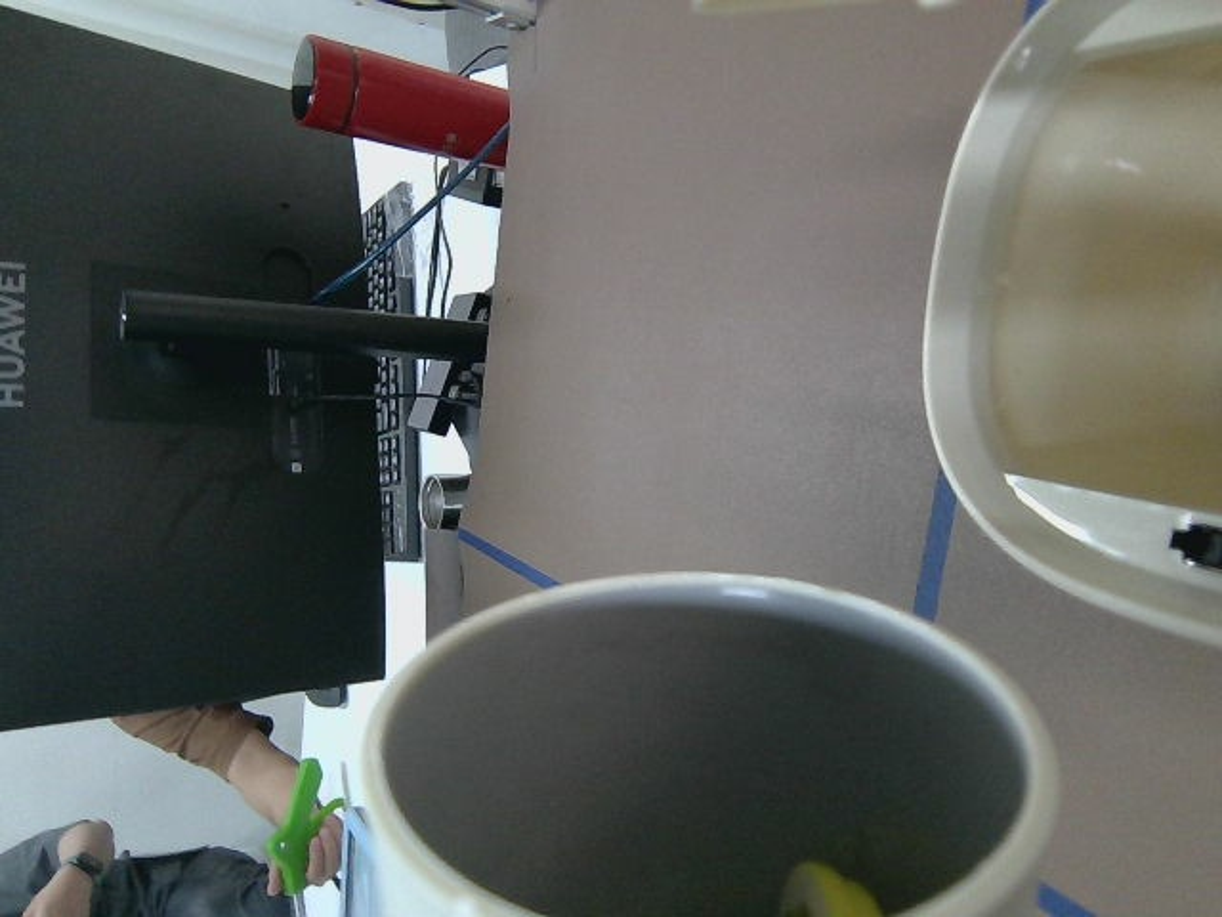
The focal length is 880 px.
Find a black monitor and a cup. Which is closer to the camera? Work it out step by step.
Black monitor: pixel (180, 572), depth ≈ 64.8 cm
Cup: pixel (631, 746), depth ≈ 14.9 cm
Depths: 14.9 < 64.8
Closer: cup
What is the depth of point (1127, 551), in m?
0.171
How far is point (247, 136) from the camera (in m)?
0.756
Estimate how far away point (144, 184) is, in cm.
69.2
